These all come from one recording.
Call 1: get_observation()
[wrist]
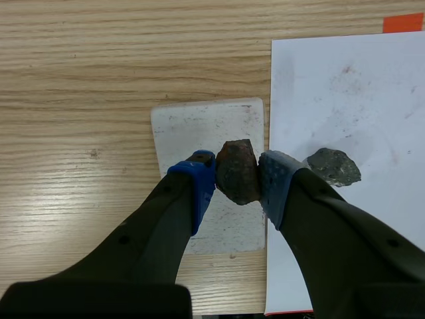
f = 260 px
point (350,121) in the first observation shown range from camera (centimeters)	16
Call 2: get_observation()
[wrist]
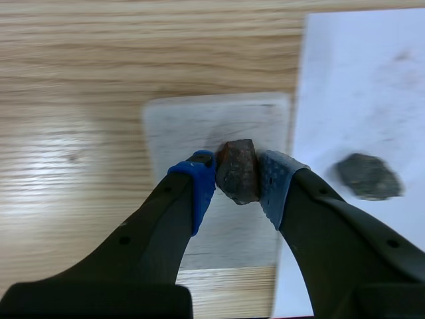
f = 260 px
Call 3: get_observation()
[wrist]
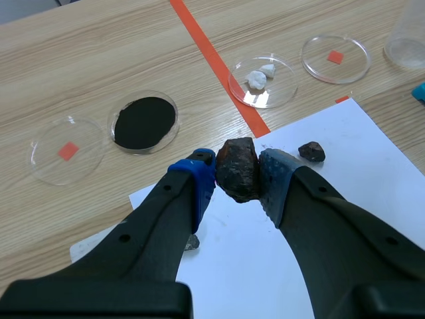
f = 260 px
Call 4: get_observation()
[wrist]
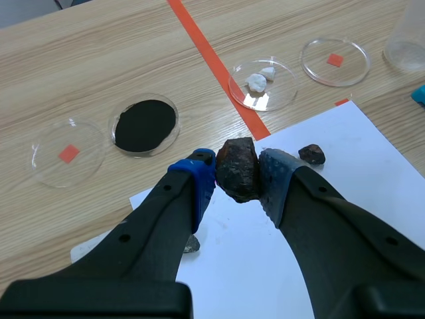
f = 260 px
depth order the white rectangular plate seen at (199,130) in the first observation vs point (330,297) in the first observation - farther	white rectangular plate seen at (199,130) in the first observation
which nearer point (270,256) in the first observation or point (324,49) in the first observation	point (324,49) in the first observation
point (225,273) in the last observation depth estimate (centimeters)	25
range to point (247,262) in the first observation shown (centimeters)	20
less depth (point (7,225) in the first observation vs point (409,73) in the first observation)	point (409,73) in the first observation
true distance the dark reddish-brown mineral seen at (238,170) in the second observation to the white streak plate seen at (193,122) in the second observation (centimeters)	4
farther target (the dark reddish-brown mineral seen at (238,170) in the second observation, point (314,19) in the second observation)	dark reddish-brown mineral seen at (238,170) in the second observation
